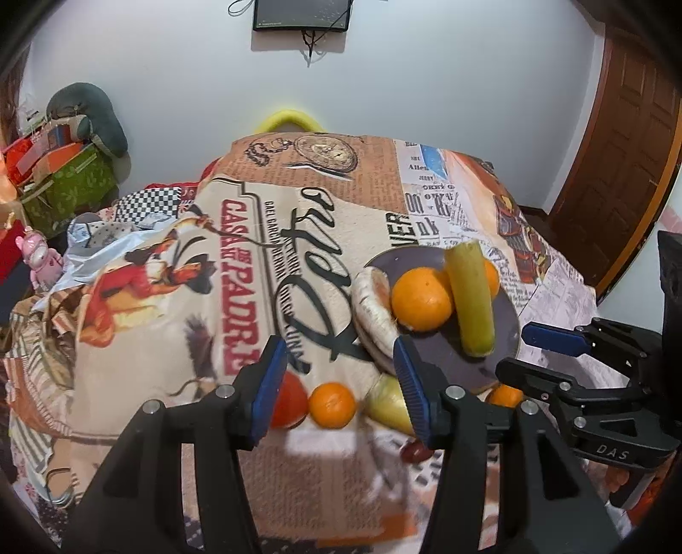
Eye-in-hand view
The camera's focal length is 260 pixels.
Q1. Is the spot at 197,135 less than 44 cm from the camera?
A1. Nope

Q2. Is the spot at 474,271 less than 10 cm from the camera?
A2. Nope

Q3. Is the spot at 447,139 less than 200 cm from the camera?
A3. Yep

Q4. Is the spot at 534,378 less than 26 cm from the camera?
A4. Yep

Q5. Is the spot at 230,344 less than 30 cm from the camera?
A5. Yep

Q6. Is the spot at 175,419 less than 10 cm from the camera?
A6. Yep

